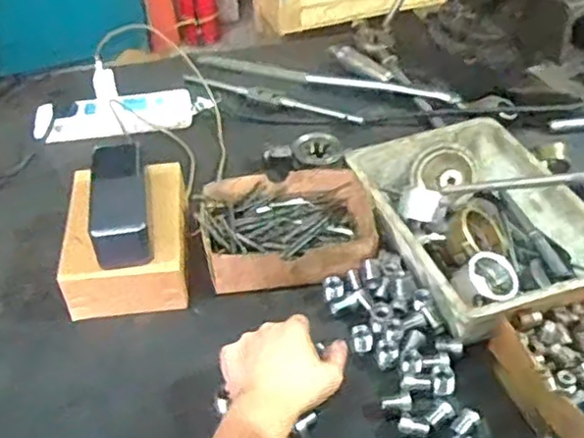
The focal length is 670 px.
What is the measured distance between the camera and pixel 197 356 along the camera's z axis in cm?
63.3

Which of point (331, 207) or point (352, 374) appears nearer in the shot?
point (352, 374)

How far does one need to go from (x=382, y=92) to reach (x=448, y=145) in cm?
22.4

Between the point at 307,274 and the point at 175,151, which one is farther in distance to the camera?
the point at 175,151

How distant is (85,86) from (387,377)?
58.0 centimetres

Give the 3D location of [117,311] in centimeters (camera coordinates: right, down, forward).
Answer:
(-17.2, 9.1, 63.8)

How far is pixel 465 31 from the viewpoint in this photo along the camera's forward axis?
3.271ft

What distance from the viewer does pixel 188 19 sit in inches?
92.81

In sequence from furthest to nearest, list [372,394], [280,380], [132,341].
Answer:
[132,341], [372,394], [280,380]

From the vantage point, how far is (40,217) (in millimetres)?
750

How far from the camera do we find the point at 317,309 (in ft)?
2.13

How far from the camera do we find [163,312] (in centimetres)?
64.9

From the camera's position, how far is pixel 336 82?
95.0 cm

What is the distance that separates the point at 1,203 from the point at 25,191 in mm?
32

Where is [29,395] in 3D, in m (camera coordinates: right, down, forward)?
(-0.236, 0.159, 0.574)

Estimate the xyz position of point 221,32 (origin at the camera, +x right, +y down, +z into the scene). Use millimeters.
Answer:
(-267, -689, 2508)

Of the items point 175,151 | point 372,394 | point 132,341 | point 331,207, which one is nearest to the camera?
point 372,394

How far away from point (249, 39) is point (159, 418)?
207.7cm

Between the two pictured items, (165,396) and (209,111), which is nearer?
(165,396)

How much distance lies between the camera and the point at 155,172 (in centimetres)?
70.1

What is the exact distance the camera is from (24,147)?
87.5 cm

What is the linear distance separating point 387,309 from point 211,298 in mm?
175

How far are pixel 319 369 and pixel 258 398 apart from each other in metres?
0.06
